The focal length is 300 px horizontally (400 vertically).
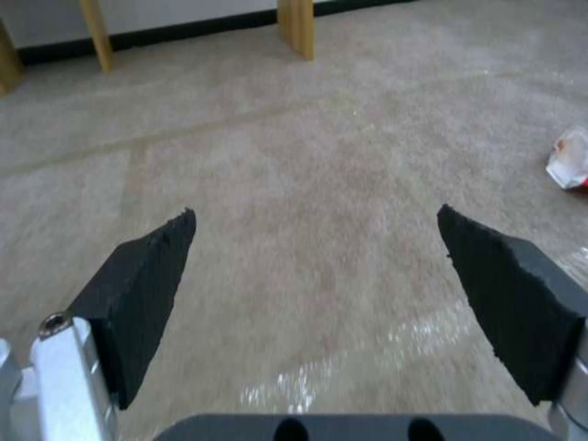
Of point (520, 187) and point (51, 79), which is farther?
point (51, 79)

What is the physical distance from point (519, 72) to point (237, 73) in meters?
0.931

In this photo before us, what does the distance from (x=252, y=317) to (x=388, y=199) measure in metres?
0.321

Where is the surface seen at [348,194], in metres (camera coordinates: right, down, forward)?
(0.107, -0.042, 0.604)

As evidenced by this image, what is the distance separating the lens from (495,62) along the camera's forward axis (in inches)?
40.01

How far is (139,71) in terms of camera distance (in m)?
1.130

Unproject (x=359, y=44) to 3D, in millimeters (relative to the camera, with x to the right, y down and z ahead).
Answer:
(260, -542, 1203)

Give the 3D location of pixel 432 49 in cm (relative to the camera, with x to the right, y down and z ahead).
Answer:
(52.4, -49.5, 112.8)

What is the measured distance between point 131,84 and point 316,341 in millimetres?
1012

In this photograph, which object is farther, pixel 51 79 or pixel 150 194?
pixel 51 79

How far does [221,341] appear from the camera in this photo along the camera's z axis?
1.363ft

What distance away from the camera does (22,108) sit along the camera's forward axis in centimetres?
96.0

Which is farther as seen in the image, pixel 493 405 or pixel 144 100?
pixel 144 100

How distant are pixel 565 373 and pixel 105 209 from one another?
71.3 centimetres

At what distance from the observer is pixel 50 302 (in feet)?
1.554

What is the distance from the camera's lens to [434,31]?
4.172 ft

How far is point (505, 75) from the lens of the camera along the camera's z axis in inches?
37.21

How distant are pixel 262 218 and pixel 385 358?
292mm

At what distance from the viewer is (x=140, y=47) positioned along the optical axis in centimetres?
133.8

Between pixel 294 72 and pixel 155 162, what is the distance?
54.7cm

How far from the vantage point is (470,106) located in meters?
0.820

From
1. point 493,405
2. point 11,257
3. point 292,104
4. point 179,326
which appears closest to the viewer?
point 493,405

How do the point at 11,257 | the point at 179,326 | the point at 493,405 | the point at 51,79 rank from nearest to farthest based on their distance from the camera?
the point at 493,405 → the point at 179,326 → the point at 11,257 → the point at 51,79
